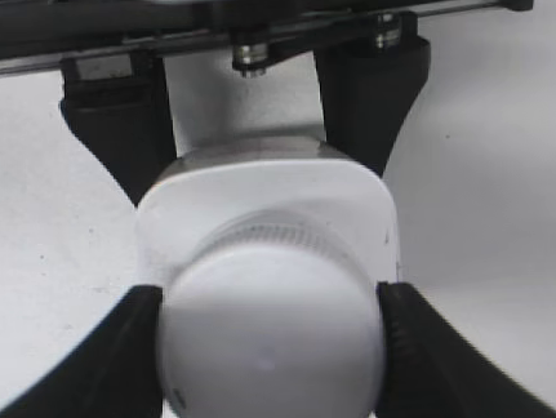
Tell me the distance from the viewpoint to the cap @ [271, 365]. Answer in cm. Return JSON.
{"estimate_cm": 10.4}
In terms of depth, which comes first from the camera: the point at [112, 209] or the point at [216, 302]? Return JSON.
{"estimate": "point at [216, 302]"}
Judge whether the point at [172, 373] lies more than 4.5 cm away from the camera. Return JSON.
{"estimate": true}
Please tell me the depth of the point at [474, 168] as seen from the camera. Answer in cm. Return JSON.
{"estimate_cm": 22.7}
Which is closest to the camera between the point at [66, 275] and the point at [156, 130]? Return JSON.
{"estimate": "point at [156, 130]"}
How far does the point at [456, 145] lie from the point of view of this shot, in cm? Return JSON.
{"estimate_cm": 22.6}
